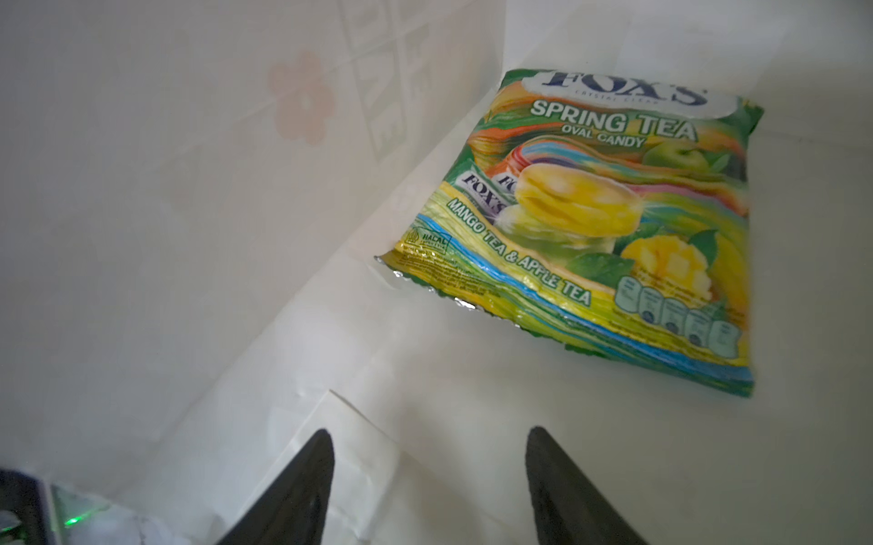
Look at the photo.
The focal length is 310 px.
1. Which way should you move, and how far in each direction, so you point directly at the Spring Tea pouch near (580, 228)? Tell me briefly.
Approximately 6.2 centimeters to the right and 4.6 centimeters up.
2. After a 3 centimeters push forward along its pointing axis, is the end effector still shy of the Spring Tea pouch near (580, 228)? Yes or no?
Yes
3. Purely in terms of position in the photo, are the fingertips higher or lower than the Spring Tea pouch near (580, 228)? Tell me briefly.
The fingertips are lower in the photo.
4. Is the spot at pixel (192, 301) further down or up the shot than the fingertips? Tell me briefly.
The spot at pixel (192, 301) is further up in the shot.
